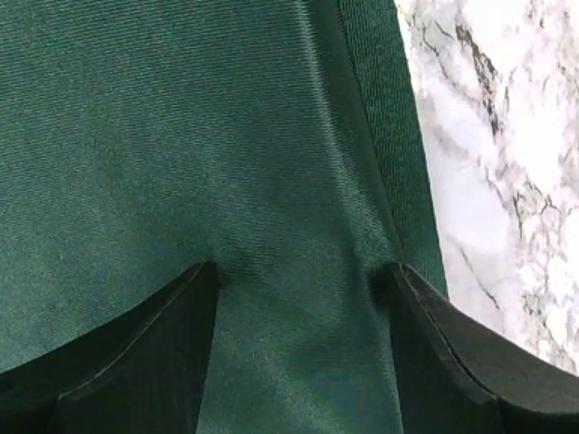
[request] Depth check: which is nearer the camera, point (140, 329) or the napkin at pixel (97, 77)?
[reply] Point (140, 329)
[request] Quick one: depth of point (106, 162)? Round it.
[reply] Roughly 0.14m
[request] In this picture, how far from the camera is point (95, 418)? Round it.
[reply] Roughly 0.07m
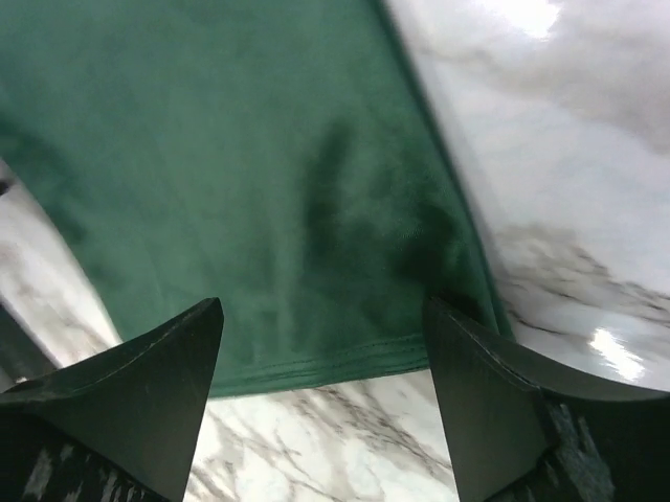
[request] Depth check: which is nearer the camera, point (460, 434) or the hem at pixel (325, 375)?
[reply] Point (460, 434)
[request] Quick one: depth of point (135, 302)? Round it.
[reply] Roughly 0.26m
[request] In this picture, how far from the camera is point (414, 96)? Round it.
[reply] Roughly 0.13m
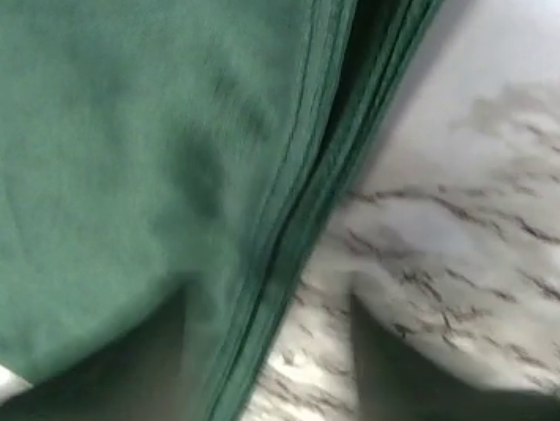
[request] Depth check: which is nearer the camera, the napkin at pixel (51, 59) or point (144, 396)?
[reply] Point (144, 396)
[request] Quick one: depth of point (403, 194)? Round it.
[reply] Roughly 0.13m
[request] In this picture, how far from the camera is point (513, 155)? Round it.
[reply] Roughly 0.11m
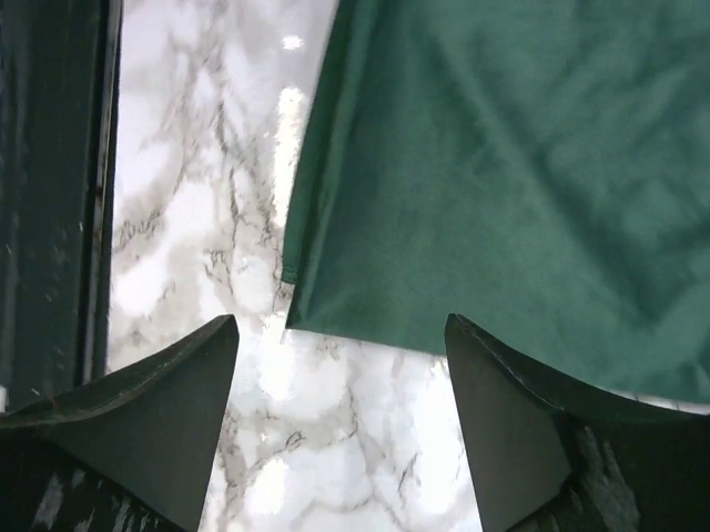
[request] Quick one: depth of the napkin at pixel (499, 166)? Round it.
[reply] Roughly 0.25m
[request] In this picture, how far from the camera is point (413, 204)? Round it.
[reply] Roughly 0.25m
